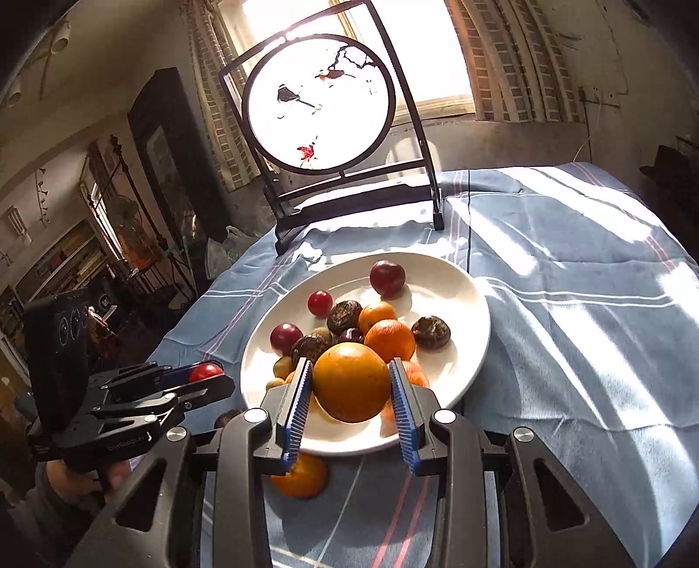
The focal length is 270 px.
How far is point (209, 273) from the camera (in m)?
1.21
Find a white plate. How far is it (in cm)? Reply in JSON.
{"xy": [437, 289], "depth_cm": 28.8}
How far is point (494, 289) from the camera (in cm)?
25.9
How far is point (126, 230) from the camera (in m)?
1.94
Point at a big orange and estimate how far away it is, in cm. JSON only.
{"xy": [389, 338], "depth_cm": 21.8}
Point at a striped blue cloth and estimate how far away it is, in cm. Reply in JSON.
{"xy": [562, 334], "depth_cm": 19.7}
